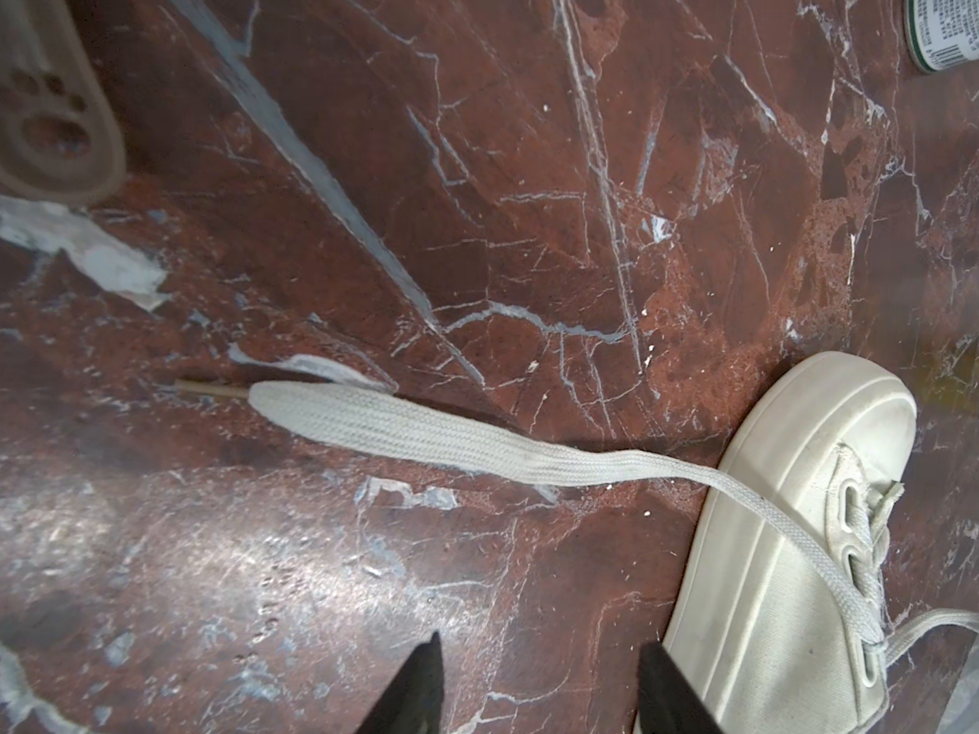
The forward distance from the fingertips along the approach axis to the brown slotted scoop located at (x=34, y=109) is 4.5 centimeters.
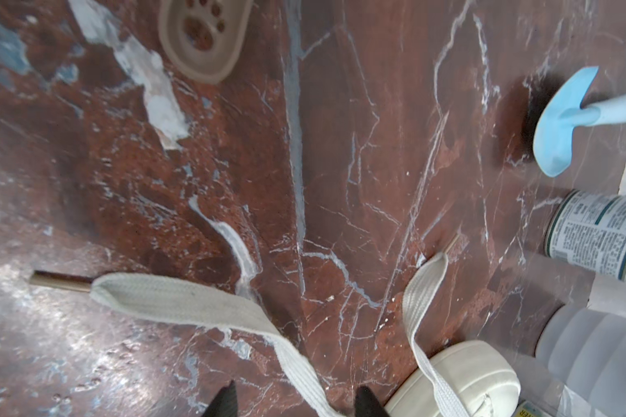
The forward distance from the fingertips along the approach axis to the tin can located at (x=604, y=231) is 17.2 centimeters.
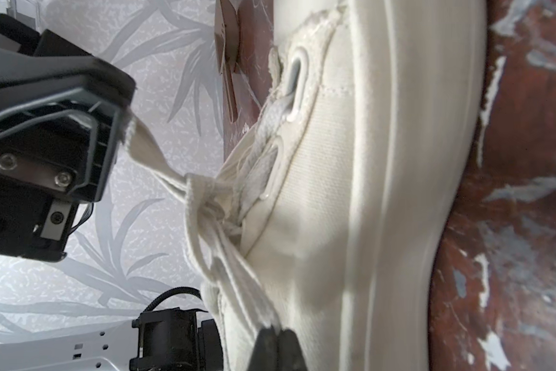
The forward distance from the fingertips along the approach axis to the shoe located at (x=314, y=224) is 2.4 centimeters.
